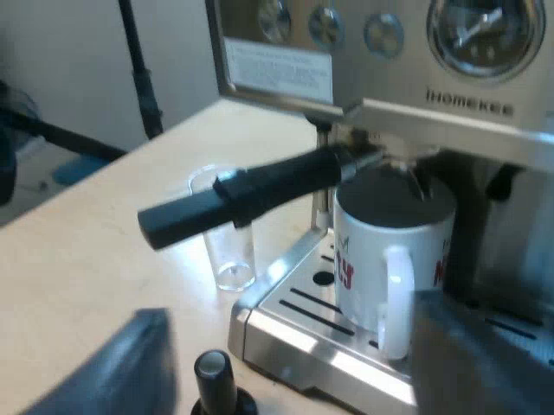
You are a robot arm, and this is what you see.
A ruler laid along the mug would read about 11.6cm.
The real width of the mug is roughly 7.5cm.
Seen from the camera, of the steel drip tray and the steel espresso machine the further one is the steel drip tray.
